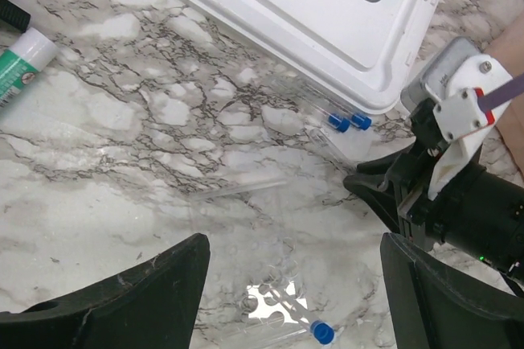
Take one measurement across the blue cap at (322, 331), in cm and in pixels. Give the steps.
Actual size ≈ 1.8 cm
Edge pixels: (314, 322), (331, 341)
Size in the image = √((331 - 314)² + (341 - 322)²) = 25 px
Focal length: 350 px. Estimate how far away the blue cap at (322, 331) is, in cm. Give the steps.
Distance = focal length · actual size / size in the image = 350 · 1.8 / 25 = 25.2 cm
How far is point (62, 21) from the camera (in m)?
0.246
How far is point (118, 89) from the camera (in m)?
0.261
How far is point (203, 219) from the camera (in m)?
0.290
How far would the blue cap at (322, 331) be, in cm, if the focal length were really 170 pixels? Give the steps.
Distance = focal length · actual size / size in the image = 170 · 1.8 / 25 = 12.2 cm
